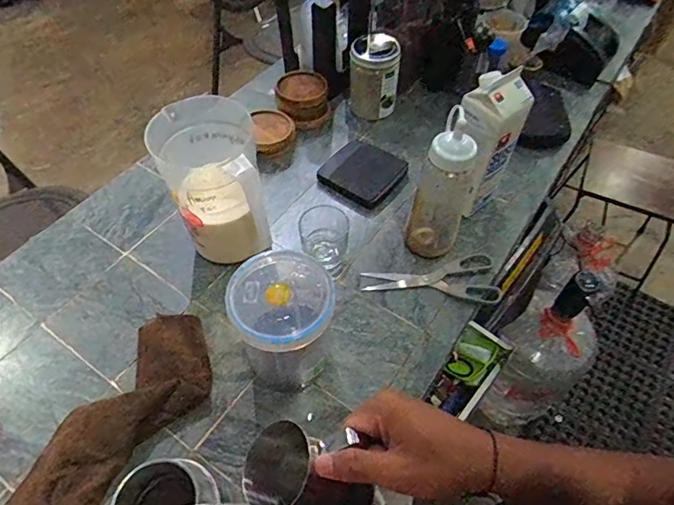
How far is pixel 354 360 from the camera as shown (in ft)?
2.086

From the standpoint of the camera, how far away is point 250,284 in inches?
20.43

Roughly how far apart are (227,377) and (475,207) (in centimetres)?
47.3

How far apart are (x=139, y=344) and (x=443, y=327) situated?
41.6cm

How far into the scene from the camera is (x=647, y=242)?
2014 mm

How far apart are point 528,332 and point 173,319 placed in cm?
98.7

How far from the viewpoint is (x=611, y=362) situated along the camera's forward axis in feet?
5.568

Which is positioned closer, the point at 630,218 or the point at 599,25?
the point at 599,25

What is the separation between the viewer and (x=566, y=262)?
4.646 ft

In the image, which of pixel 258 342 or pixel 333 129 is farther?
pixel 333 129

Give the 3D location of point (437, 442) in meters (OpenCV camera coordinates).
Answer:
(0.073, 0.139, 0.347)

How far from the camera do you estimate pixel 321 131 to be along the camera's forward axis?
916mm

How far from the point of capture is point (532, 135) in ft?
2.953

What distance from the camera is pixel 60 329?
0.667 metres

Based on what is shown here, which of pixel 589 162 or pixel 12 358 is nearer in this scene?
pixel 12 358

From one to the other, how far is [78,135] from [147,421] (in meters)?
2.201

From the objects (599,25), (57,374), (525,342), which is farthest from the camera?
(525,342)

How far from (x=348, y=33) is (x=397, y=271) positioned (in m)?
0.592

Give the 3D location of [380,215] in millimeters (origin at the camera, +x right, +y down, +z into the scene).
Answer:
(72, -61, 791)

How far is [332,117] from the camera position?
3.062 feet

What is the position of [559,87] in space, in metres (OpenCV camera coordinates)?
(0.498, -0.370, 1.062)

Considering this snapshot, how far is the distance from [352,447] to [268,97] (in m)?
0.799

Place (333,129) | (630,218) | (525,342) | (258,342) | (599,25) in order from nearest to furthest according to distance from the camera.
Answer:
1. (258,342)
2. (333,129)
3. (599,25)
4. (525,342)
5. (630,218)
